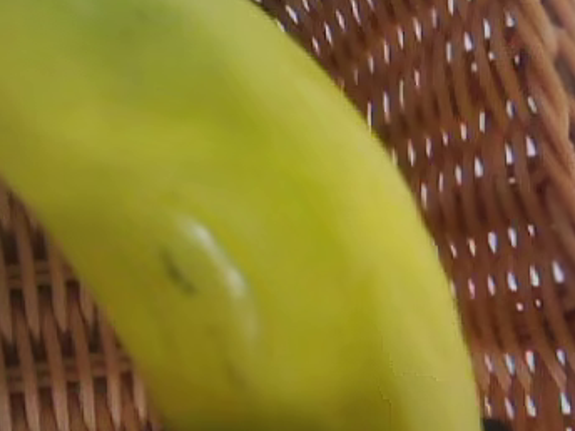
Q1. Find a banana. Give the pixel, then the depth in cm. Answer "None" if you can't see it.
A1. (246, 271), 9 centimetres

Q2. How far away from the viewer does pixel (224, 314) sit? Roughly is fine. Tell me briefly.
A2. Measured from the camera, pixel (224, 314) is 9 centimetres away.

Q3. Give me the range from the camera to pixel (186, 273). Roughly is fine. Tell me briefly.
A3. The z-distance from the camera to pixel (186, 273) is 9 centimetres.

